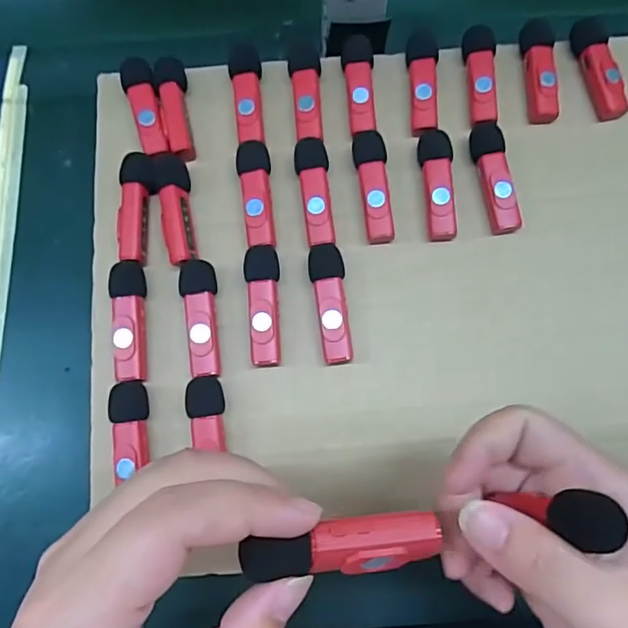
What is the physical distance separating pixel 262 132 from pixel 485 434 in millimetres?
215

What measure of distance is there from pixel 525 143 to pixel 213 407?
0.801ft

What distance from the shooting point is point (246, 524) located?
148mm

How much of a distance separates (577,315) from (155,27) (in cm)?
38.8

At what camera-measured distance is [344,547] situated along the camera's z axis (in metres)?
0.165

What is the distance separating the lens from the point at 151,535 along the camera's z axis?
0.140 metres

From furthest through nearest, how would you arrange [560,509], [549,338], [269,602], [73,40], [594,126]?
[73,40], [594,126], [549,338], [560,509], [269,602]

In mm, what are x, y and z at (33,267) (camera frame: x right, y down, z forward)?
(-187, -31, 352)

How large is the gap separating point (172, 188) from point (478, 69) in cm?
19.5

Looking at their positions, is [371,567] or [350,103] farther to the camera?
[350,103]

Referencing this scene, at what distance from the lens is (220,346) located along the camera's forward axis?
11.53 inches

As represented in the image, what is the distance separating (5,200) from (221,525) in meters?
0.317

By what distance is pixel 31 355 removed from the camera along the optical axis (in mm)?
338

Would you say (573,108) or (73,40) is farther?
(73,40)

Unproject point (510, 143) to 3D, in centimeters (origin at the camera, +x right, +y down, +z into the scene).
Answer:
(12.2, -10.6, 32.8)

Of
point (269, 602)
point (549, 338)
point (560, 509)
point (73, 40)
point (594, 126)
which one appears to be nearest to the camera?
point (269, 602)

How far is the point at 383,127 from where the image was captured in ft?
1.076

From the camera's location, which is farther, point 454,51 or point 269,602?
point 454,51

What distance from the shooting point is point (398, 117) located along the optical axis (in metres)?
0.328

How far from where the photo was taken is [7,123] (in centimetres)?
37.5

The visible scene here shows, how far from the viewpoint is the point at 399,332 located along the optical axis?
0.971 feet

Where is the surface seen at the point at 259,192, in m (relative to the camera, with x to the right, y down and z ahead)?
(-0.031, -0.068, 0.298)

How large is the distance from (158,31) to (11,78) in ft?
0.393
